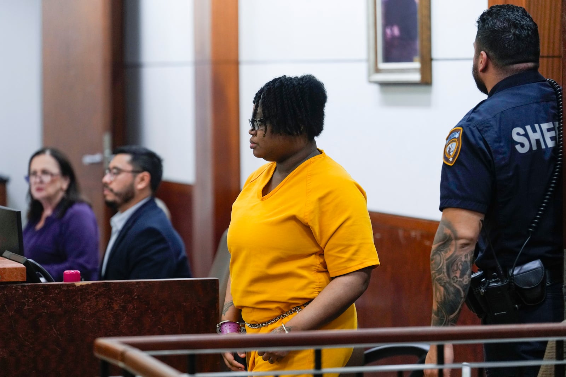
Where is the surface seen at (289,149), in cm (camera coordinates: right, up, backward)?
(2, 10, -391)

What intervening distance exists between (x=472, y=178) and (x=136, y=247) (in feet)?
8.84

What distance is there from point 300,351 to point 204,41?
5.26 metres

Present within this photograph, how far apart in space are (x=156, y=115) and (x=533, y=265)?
7.20 m

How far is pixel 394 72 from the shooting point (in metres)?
6.19

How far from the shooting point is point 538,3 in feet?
14.6

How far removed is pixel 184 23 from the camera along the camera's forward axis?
9.80 metres

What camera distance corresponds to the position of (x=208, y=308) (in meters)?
4.18

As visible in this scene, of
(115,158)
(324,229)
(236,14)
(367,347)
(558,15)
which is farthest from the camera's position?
(236,14)

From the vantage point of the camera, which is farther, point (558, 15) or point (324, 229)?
point (558, 15)

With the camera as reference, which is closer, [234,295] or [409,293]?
[234,295]

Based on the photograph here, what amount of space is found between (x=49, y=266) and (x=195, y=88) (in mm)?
2485

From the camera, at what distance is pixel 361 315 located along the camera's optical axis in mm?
6738

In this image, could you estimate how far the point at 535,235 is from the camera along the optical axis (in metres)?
3.80

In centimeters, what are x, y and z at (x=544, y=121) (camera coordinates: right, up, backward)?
(67, 17, -384)

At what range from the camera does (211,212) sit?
8.87m

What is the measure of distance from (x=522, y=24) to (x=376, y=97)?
2.65 meters

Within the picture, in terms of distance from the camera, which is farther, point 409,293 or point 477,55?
point 409,293

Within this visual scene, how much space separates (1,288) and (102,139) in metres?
6.51

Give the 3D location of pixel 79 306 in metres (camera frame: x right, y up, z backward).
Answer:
(-0.54, -0.31, -3.97)

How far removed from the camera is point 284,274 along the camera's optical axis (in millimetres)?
3775

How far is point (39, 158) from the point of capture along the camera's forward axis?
7.55 metres

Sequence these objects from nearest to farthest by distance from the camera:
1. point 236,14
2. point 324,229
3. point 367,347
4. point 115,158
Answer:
1. point 324,229
2. point 367,347
3. point 115,158
4. point 236,14
